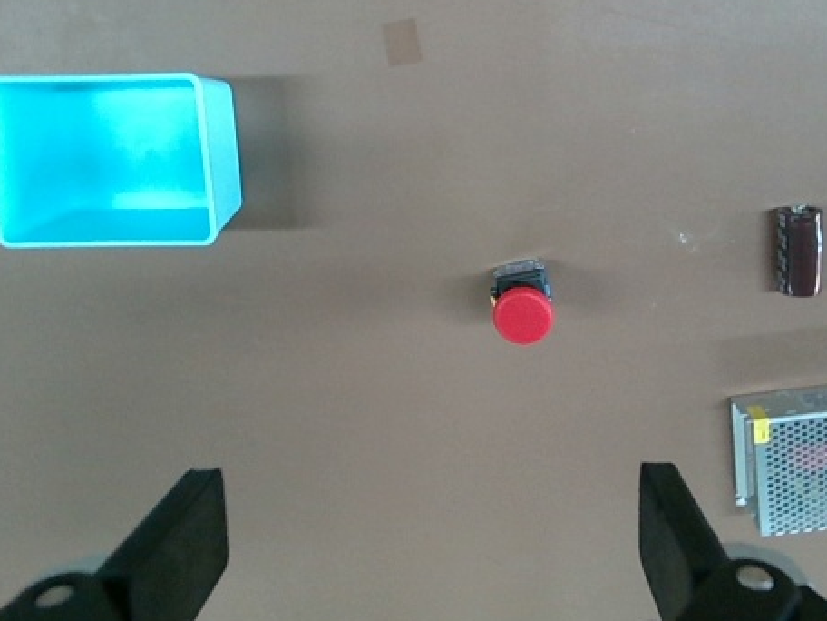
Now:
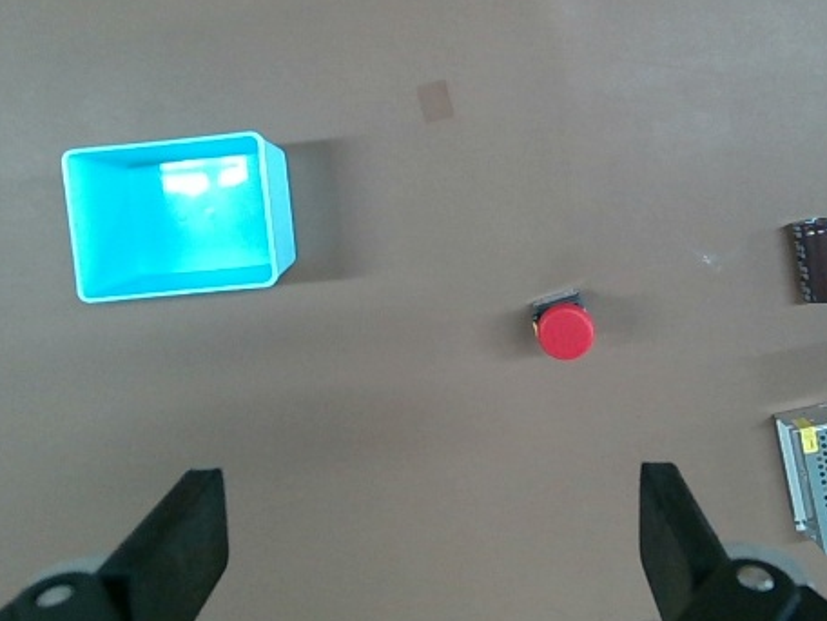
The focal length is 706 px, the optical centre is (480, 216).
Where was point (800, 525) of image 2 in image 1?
[740, 500]
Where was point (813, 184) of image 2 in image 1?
[806, 168]
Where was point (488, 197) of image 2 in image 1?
[454, 153]
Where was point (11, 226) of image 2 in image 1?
out of view
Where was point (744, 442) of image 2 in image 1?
[696, 421]
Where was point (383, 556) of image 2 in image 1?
[325, 502]
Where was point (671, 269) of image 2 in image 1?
[644, 246]
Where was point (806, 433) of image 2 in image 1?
[759, 424]
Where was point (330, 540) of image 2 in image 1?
[272, 483]
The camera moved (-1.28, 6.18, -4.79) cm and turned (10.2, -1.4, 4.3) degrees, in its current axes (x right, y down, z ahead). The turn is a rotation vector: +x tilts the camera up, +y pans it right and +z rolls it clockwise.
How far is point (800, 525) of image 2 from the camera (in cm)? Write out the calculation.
In image 1: (740, 500)
Lens distortion: small
With the camera's turn undone = (740, 500) rotated by (-10.2, 1.4, -4.3) degrees = (813, 639)
Disparity in y = 639 - 525 = 114 px
Pixels from centre = 639 - 216 = 423 px
Depth = (focal length · move down - pixels from centre · move ahead) / disparity = (706 · 6.18 - 423 · (-4.79)) / 114 = (4363.08 - (-2026.17)) / 114 = 6389.25 / 114 = 56.0 cm
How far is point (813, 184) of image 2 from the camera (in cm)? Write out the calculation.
In image 1: (806, 168)
Lens distortion: small
With the camera's turn undone = (806, 168) rotated by (-10.2, 1.4, -4.3) degrees = (828, 269)
Disparity in y = 269 - 184 = 85 px
Pixels from centre = 269 - 216 = 53 px
Depth = (focal length · move down - pixels from centre · move ahead) / disparity = (706 · 6.18 - 53 · (-4.79)) / 85 = (4363.08 - (-253.87)) / 85 = 4616.95 / 85 = 54.3 cm
